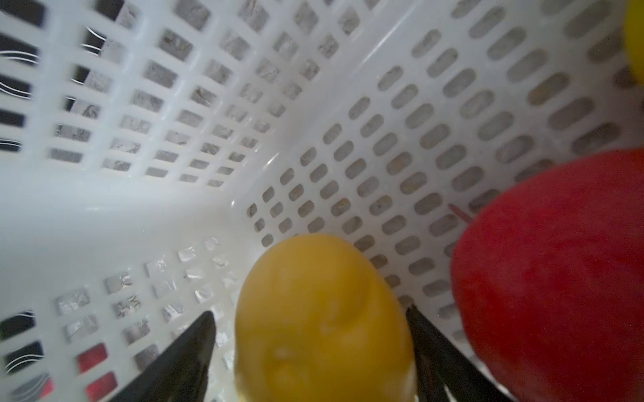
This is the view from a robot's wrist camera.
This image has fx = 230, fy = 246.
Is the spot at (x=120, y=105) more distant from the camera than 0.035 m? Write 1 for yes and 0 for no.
1
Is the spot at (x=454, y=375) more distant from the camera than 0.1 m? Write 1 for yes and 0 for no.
0
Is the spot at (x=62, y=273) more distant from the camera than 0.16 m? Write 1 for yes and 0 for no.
0
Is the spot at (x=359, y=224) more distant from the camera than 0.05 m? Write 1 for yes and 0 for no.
1
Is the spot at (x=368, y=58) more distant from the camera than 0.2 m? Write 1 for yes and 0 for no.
0
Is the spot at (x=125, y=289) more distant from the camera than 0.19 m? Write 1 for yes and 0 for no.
0
